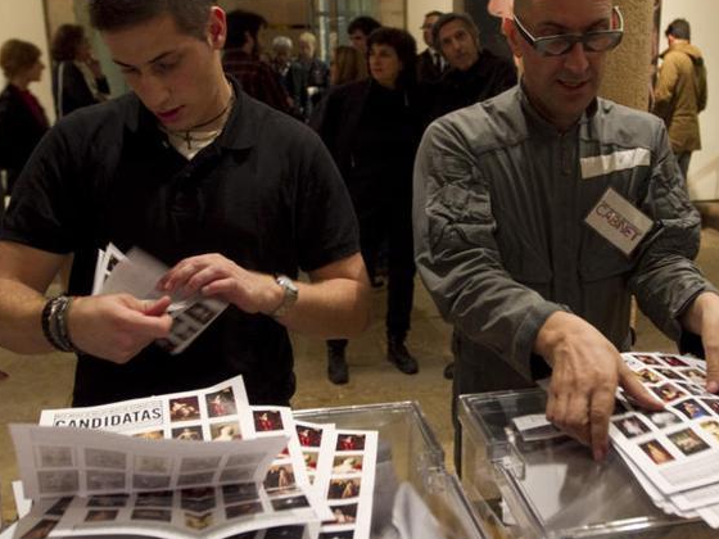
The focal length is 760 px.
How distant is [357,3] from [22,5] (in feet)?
10.5

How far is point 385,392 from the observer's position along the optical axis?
376cm

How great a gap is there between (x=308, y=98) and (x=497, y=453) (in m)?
5.89

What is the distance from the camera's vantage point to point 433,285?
57.9 inches

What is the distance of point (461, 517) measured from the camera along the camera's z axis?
3.07ft

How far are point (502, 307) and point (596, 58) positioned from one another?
1.74 feet

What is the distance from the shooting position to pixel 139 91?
1333 mm

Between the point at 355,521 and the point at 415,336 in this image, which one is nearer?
the point at 355,521

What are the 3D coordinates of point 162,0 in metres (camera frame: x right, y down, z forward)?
(-0.32, -0.44, 1.27)

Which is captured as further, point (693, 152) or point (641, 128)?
point (693, 152)

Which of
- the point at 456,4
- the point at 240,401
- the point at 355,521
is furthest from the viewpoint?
the point at 456,4

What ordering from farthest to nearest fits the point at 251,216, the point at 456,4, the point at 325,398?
1. the point at 456,4
2. the point at 325,398
3. the point at 251,216

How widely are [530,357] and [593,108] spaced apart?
2.07ft

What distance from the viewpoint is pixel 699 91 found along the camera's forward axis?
21.2 ft

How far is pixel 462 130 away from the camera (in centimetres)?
156

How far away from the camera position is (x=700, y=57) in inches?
250

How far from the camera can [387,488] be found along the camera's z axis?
1.06 metres

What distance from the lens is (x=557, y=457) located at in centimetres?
106

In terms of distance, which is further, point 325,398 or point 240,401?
point 325,398

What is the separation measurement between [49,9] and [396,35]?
315cm

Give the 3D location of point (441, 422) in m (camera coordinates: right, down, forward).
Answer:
(0.37, 0.69, 3.38)

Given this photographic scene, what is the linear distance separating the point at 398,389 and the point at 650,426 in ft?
9.05

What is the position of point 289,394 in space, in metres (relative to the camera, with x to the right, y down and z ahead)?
(-0.14, 0.25, 1.53)
